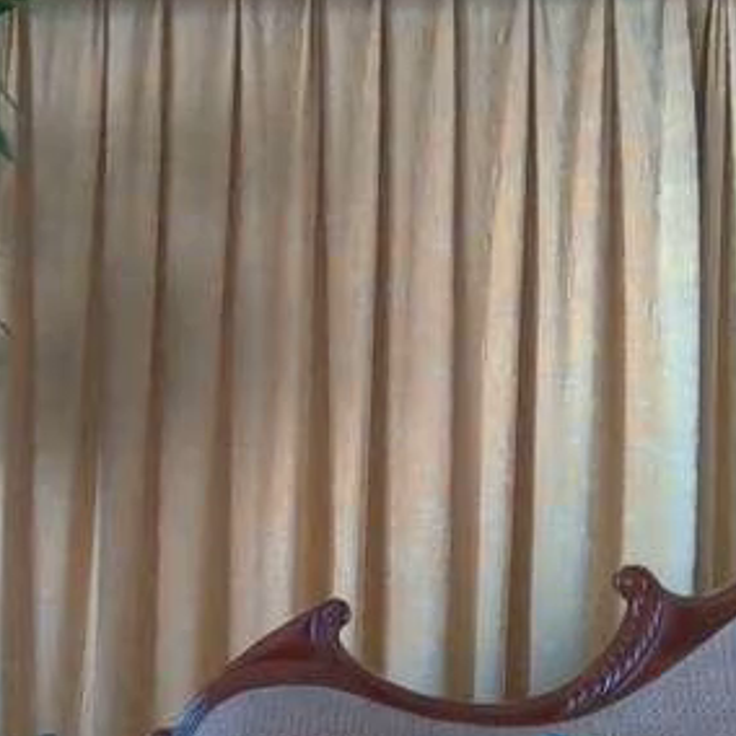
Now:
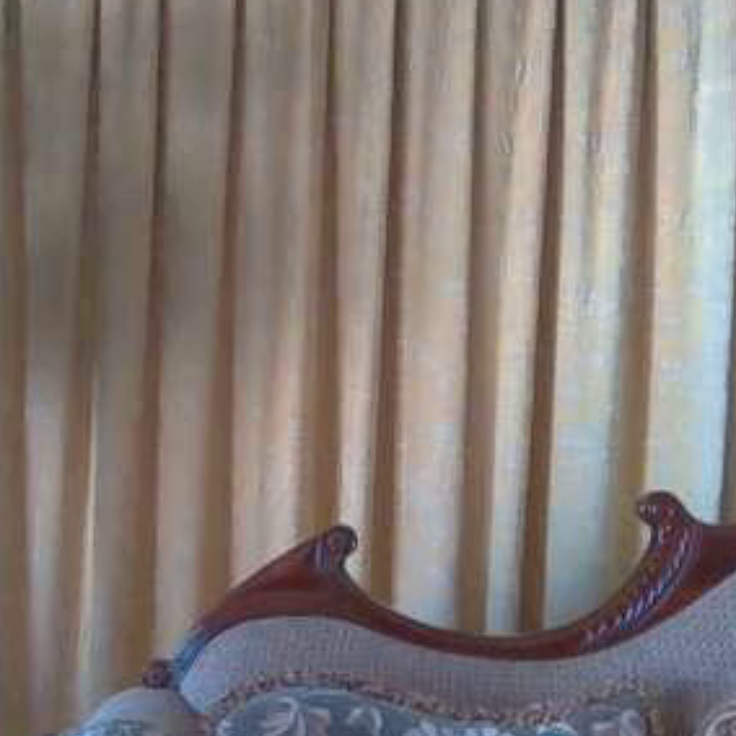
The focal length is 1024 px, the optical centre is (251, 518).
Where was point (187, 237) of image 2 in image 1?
[187, 327]
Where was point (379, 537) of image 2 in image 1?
[371, 610]
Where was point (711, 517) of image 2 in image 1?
[684, 589]
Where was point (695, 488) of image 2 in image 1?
[670, 562]
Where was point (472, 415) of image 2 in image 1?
[458, 494]
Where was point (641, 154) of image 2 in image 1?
[610, 251]
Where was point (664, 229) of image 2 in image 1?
[633, 319]
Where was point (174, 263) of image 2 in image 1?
[175, 351]
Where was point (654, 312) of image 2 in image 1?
[626, 396]
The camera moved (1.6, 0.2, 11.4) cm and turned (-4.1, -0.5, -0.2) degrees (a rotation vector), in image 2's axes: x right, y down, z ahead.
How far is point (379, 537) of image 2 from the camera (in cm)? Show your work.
Match in image 1: (371, 610)
Lens distortion: small
With the camera's turn undone = (371, 610) rotated by (4.1, 0.5, 0.2) degrees = (379, 537)
Shift in x = 379 - 379 = 0 px, too small to triangulate
Estimated depth ≈ 236.2 cm
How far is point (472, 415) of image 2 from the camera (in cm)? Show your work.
Match in image 1: (458, 494)
Lens distortion: small
With the camera's turn undone = (458, 494) rotated by (4.1, 0.5, 0.2) degrees = (468, 421)
Shift in y = 421 - 415 = 6 px, too small to triangulate
Estimated depth ≈ 231.0 cm
